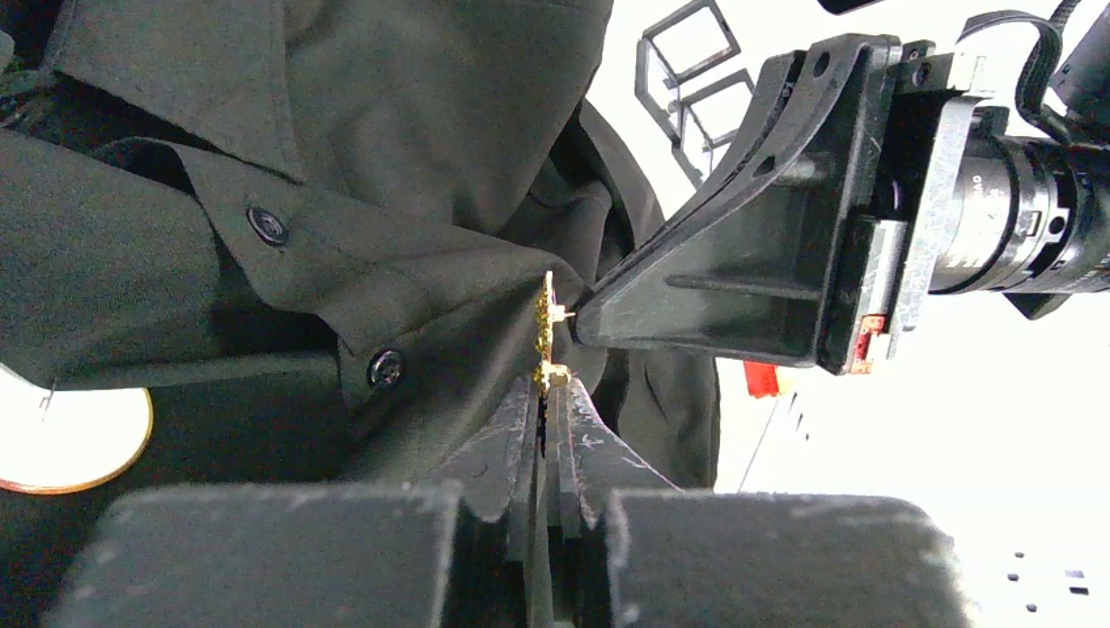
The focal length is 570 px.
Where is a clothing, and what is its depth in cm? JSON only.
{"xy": [386, 121], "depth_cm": 22.4}
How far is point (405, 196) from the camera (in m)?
0.227
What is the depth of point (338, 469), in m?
0.178
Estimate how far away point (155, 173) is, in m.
0.152
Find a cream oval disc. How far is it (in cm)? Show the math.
Position in the image: (75, 432)
Edges: (60, 492), (77, 391)
Size in pixels = sqrt((77 - 60)^2 + (492 - 391)^2) = 102 px
Physical size: about 2.4 cm
Depth = focal length * physical size / size in pixels = 570 * 2.4 / 102 = 13.4 cm
